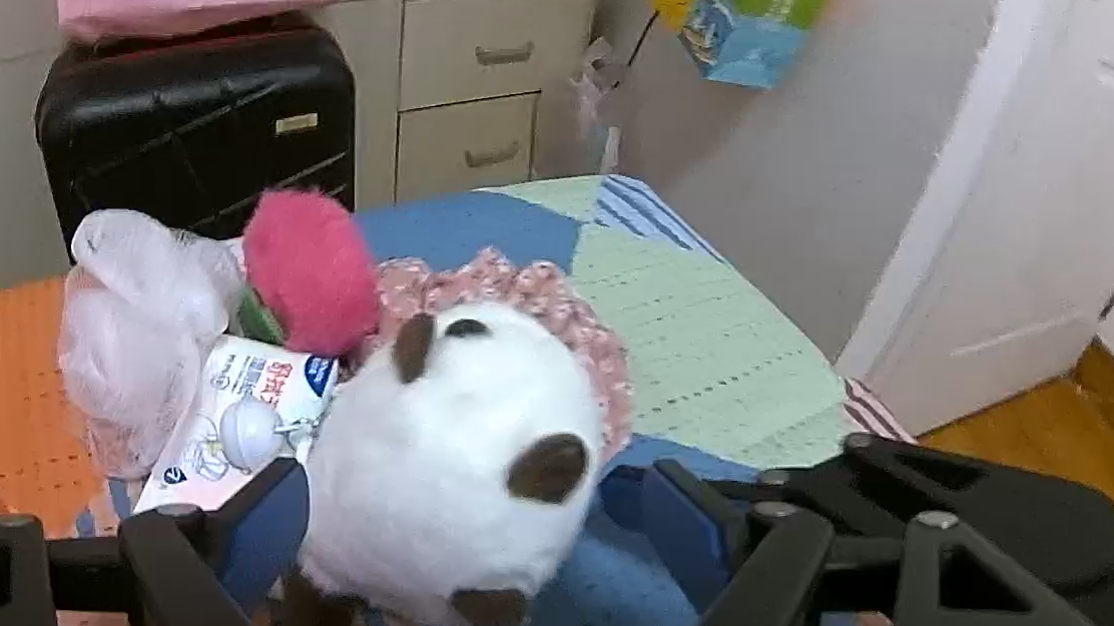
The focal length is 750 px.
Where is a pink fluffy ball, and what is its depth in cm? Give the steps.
Location: (312, 276)
Endpoints: (247, 279), (377, 268)
Size in pixels = √((377 − 247)² + (279 − 268)²) = 130 px
Real size ≈ 4.1 cm
Distance from the camera = focal length × real size / size in pixels = 750 × 4.1 / 130 = 23.7 cm
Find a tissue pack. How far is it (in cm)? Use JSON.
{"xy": [274, 378], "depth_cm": 21.8}
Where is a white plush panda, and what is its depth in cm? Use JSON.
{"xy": [452, 462], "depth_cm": 15.2}
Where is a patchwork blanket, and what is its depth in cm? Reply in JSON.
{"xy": [692, 342], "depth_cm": 28.7}
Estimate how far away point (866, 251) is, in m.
0.766
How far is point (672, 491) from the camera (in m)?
0.125
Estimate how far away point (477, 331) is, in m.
0.169
